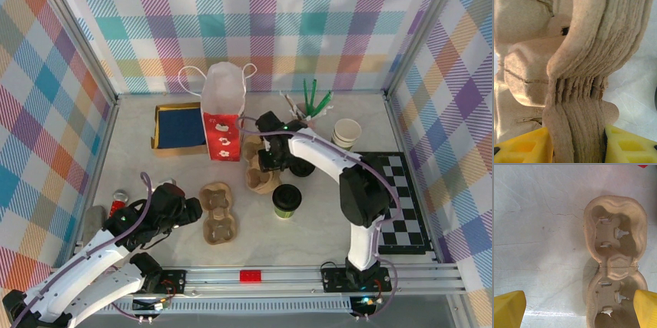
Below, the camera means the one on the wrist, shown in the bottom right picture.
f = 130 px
[request] How far must the arm move sideways so the gripper is aligned with the single carrier at (616, 233)? Tell me briefly.
[reply] From here, 6.8 centimeters right.
[request] 20 centimeters forward along the gripper axis — would that still leave it short of the single carrier at (616, 233)?
[reply] no
